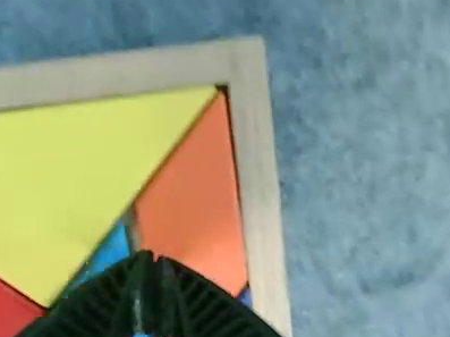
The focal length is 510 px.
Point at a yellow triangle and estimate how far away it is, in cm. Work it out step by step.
Pixel: (24, 188)
Opposite edges: (13, 111), (36, 301)
Size in the image = sqrt((36 - 13)^2 + (301 - 111)^2) = 191 px
Physical size ≈ 4.6 cm
Depth = focal length * physical size / size in the image = 510 * 4.6 / 191 = 12.3 cm
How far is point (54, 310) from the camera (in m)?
0.099
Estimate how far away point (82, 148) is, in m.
0.122
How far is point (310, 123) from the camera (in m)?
0.134
